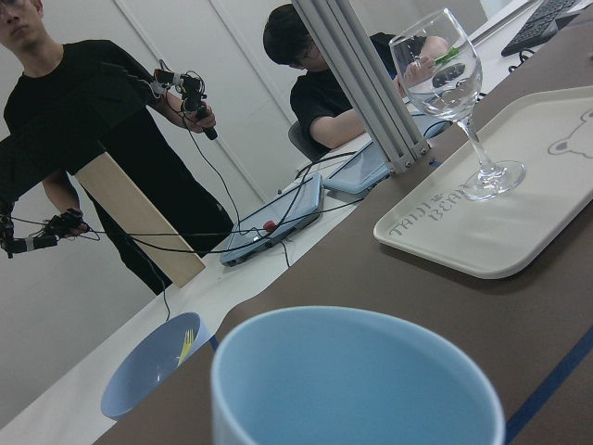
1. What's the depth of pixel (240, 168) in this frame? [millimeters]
2509 mm
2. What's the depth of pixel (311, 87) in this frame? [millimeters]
1475 mm
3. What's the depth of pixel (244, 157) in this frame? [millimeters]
2510 mm
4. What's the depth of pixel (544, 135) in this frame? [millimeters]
508 mm
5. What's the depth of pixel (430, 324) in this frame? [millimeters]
377 mm
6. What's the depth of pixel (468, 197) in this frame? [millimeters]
494 mm
